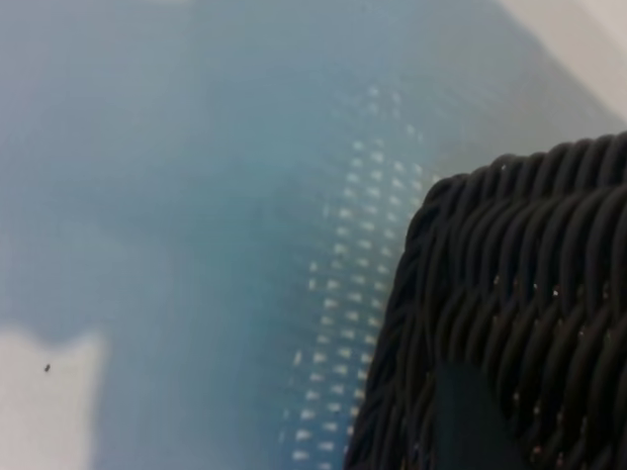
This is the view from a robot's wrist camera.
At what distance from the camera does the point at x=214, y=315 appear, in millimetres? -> 165 mm
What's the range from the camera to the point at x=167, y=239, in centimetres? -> 15.6 cm
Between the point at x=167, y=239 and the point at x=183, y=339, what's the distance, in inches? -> 1.2 in
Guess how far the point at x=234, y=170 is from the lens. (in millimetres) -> 166 mm
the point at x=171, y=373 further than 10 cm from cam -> yes
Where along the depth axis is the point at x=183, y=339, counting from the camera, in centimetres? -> 16.0 cm
